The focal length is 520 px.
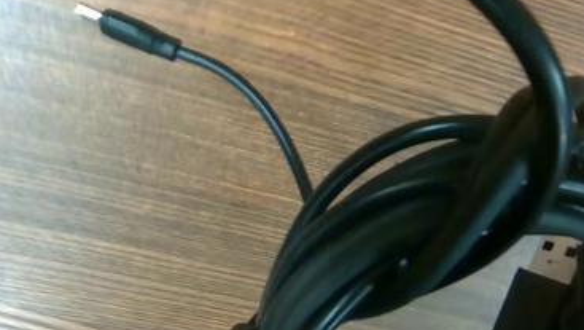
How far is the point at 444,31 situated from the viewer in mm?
210

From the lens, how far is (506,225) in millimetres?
82

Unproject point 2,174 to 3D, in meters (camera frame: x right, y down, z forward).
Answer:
(-0.113, 0.004, 0.197)

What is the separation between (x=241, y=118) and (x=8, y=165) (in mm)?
92

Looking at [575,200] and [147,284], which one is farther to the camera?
[147,284]

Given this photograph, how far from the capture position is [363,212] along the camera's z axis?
0.09 m

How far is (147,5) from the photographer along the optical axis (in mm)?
195

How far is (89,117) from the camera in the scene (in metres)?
0.20

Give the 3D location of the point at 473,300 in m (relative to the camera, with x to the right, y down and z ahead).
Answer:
(0.080, 0.060, 0.230)

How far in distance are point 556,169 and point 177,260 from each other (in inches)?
6.41

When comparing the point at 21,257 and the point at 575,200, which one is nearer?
the point at 575,200

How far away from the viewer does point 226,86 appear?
7.98 inches

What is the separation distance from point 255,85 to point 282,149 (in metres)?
0.03

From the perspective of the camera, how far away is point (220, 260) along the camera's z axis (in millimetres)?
212

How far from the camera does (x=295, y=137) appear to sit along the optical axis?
209 mm

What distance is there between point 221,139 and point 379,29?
76 millimetres

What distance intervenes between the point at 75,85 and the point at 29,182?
0.04 m

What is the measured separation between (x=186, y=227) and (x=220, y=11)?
8.6 centimetres

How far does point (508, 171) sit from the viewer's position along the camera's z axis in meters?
0.08

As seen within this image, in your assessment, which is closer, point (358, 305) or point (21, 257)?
point (358, 305)

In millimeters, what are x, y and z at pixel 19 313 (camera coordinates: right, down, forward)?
(-111, 60, 206)
